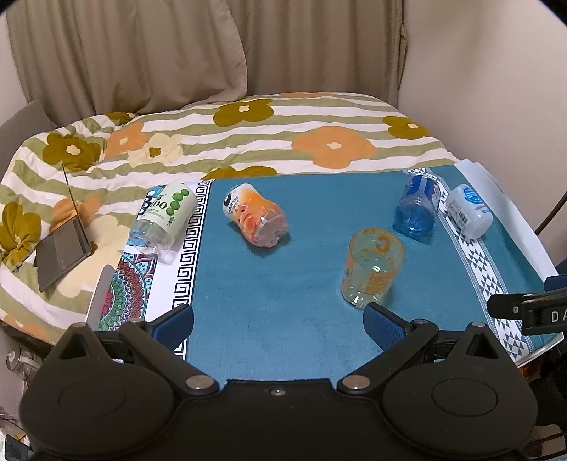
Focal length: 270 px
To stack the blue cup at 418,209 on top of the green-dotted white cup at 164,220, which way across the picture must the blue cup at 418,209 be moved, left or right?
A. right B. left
B.
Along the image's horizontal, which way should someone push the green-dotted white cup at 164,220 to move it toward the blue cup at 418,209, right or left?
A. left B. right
B.
